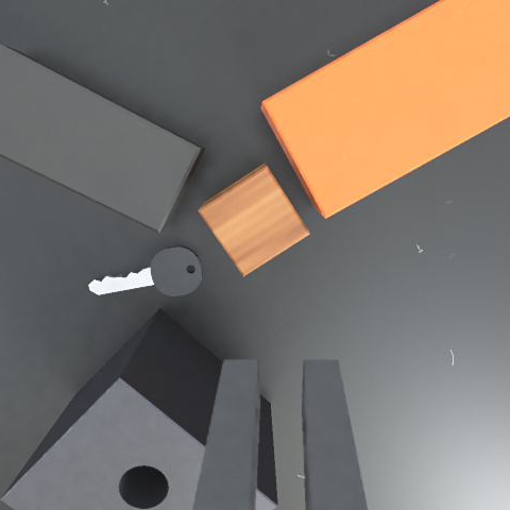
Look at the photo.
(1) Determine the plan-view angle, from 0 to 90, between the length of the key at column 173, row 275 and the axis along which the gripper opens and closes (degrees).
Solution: 10 deg
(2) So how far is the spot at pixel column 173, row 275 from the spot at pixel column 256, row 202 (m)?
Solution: 0.059 metres
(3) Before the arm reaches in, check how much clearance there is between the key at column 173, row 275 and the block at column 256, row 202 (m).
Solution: 0.017 metres
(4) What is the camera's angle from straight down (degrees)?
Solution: 12 deg
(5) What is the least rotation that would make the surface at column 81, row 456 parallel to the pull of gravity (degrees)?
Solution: 90 deg
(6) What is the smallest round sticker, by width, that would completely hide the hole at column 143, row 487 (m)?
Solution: 0.017 metres
